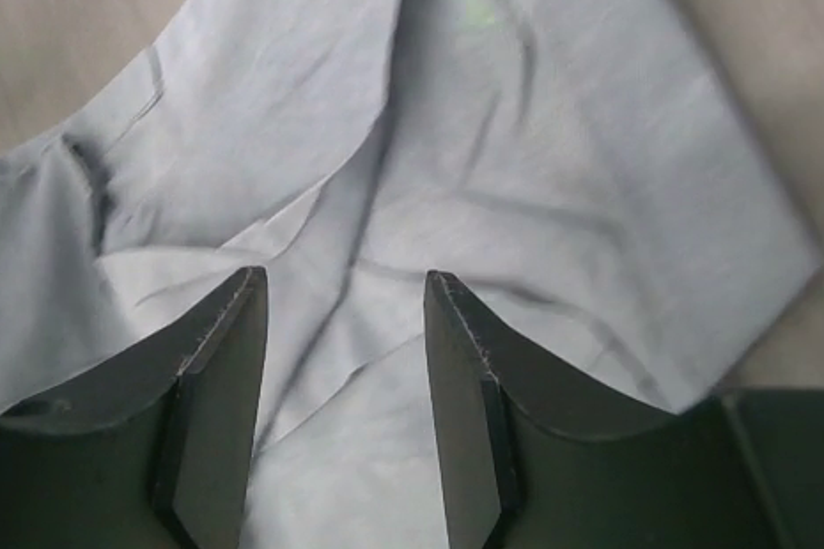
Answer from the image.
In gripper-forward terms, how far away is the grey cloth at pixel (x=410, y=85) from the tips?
about 11.5 cm
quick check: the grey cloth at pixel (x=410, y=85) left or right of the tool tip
right
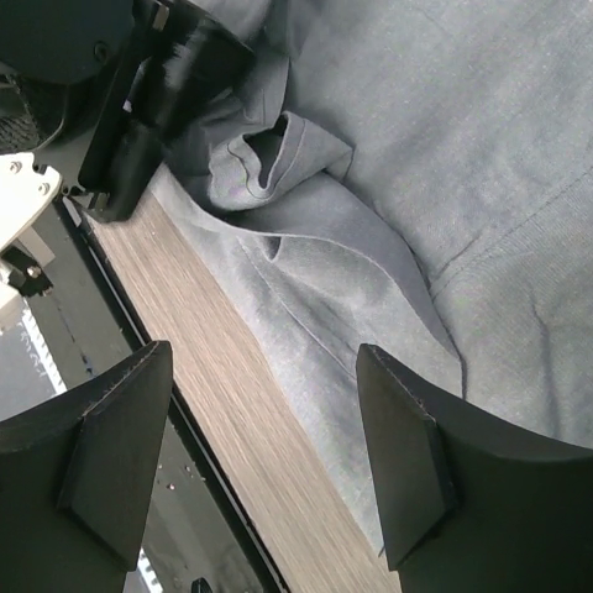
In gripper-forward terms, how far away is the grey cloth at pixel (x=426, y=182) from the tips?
about 10.5 cm
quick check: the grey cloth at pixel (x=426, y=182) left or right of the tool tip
right
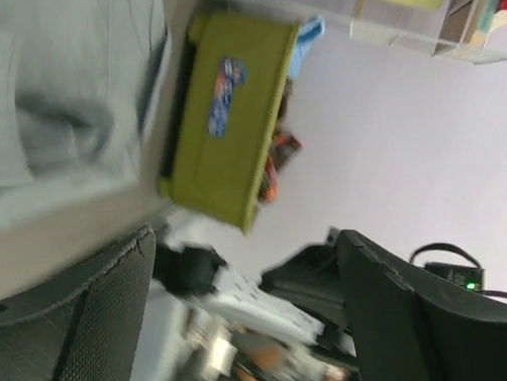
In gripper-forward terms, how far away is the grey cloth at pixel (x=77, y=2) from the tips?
about 28.9 cm
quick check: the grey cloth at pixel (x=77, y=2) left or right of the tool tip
left
